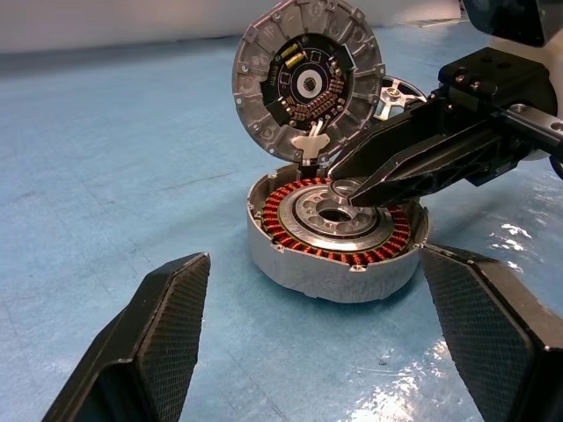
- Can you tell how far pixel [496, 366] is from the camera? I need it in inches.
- 2.7 in
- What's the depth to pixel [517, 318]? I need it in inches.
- 2.6 in
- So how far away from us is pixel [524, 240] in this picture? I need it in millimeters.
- 206 mm
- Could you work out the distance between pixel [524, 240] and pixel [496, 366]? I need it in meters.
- 0.171 m
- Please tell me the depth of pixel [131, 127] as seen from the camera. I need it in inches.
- 11.4 in
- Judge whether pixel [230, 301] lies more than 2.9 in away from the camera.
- Yes
